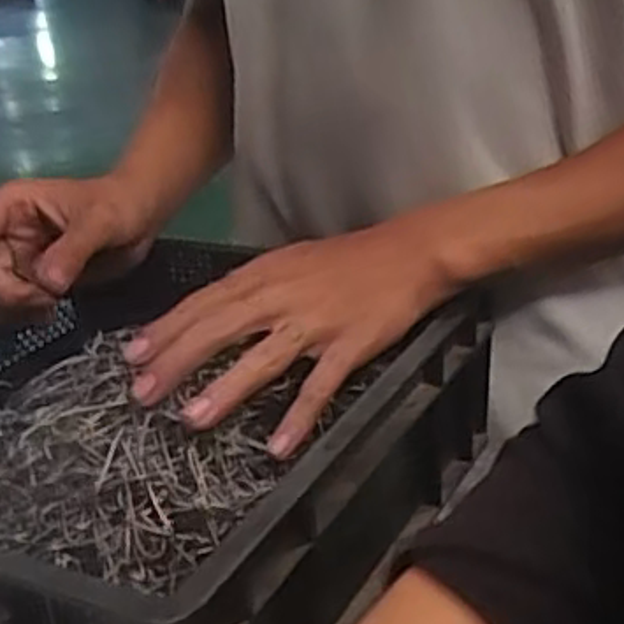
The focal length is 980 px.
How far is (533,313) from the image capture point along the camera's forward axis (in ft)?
1.946

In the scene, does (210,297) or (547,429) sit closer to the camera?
(547,429)

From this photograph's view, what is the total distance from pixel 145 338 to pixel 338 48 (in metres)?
0.208

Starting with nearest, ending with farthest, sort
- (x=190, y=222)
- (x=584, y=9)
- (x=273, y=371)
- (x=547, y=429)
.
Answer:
(x=547, y=429) < (x=273, y=371) < (x=584, y=9) < (x=190, y=222)

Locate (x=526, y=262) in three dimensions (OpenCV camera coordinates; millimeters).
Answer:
(113, -25, 526)

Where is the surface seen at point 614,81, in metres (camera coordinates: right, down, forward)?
(0.167, -0.126, 0.558)

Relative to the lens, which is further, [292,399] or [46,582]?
[292,399]

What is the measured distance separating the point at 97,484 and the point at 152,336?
80 millimetres

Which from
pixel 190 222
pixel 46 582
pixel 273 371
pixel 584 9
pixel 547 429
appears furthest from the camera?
pixel 190 222

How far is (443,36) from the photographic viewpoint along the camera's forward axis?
0.548m

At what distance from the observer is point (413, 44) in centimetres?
55.3

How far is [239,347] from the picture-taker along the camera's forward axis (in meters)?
0.472

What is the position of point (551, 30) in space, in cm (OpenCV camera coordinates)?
(12.9, -15.1, 54.9)

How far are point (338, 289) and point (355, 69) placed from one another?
13.7 cm

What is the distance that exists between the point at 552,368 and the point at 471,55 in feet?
0.635

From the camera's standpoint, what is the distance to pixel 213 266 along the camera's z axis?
0.658m

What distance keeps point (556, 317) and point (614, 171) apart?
0.107m

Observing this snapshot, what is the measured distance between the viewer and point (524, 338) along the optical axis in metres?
0.597

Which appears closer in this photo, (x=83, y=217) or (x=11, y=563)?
(x=11, y=563)

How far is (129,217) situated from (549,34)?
252mm

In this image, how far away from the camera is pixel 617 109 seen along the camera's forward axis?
22.28 inches

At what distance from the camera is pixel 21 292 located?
51.7 cm

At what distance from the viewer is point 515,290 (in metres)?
0.566
